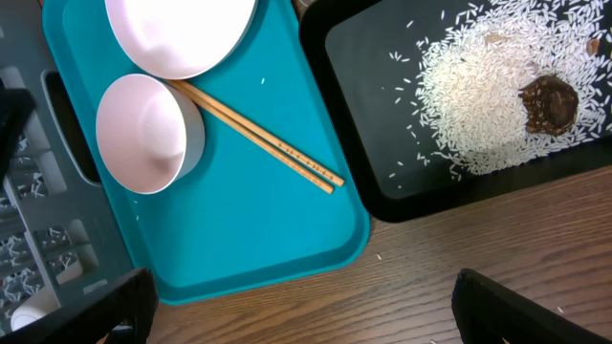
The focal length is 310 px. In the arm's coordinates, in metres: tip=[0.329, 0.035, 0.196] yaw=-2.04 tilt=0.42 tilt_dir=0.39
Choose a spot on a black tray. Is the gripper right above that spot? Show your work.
Black tray: at (430, 194)
Spot straight below the gripper: (375, 176)
Error right in the picture ≈ 0.047 m
Error up in the picture ≈ -0.012 m
Picture right, in the arm's axes = (cos(yaw), sin(yaw)) = (cos(-2.04), sin(-2.04)) = (-0.452, -0.892)
Picture up, in the arm's axes = (-sin(yaw), cos(yaw)) = (0.892, -0.452)
Move = error right · picture right + error up · picture up = 0.047 · (-0.452, -0.892) + (-0.012) · (0.892, -0.452) = (-0.032, -0.037) m
New position = tip + move = (0.329, 0.035) + (-0.032, -0.037) = (0.297, -0.002) m
Length of the move = √((-0.032)² + (-0.037)²) = 0.049 m
Lined up (within 0.02 m)? 0.049 ≥ 0.02, so no
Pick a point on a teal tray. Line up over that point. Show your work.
Teal tray: at (243, 229)
Spot straight below the gripper: (375, 176)
Error right in the picture ≈ -0.139 m
Error up in the picture ≈ -0.068 m
Picture right, in the arm's axes = (cos(yaw), sin(yaw)) = (cos(-2.04), sin(-2.04)) = (-0.452, -0.892)
Picture up, in the arm's axes = (-sin(yaw), cos(yaw)) = (0.892, -0.452)
Move = error right · picture right + error up · picture up = -0.139 · (-0.452, -0.892) + (-0.068) · (0.892, -0.452) = (0.002, 0.155) m
New position = tip + move = (0.329, 0.035) + (0.002, 0.155) = (0.331, 0.190) m
Length of the move = √(0.002² + 0.155²) = 0.155 m
Lined up to begin with (within 0.02 m)? 0.155 ≥ 0.02, so no
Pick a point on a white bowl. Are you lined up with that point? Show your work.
White bowl: at (177, 34)
Spot straight below the gripper: (375, 176)
Error right in the picture ≈ -0.211 m
Error up in the picture ≈ 0.140 m
Picture right, in the arm's axes = (cos(yaw), sin(yaw)) = (cos(-2.04), sin(-2.04)) = (-0.452, -0.892)
Picture up, in the arm's axes = (-sin(yaw), cos(yaw)) = (0.892, -0.452)
Move = error right · picture right + error up · picture up = -0.211 · (-0.452, -0.892) + 0.140 · (0.892, -0.452) = (0.220, 0.125) m
New position = tip + move = (0.329, 0.035) + (0.220, 0.125) = (0.549, 0.160) m
Length of the move = √(0.220² + 0.125²) = 0.253 m
Lined up (within 0.02 m)? 0.253 ≥ 0.02, so no
